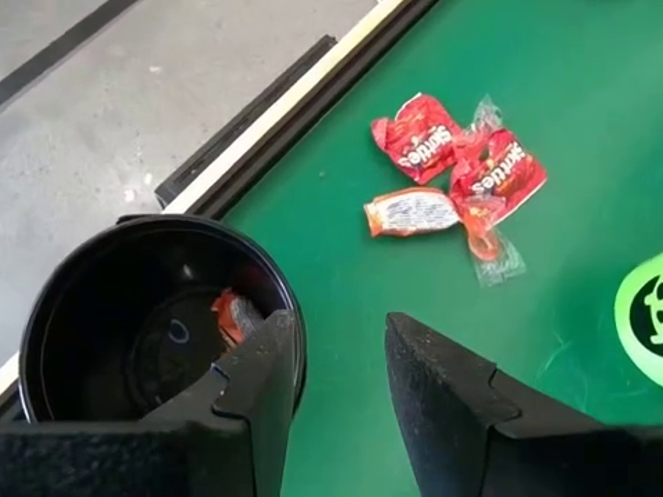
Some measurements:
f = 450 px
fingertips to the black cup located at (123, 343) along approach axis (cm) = 19.0
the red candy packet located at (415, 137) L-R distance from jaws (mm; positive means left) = -87
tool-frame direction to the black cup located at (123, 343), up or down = down
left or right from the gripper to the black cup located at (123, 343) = left
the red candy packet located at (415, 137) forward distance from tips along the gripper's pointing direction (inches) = 11.8
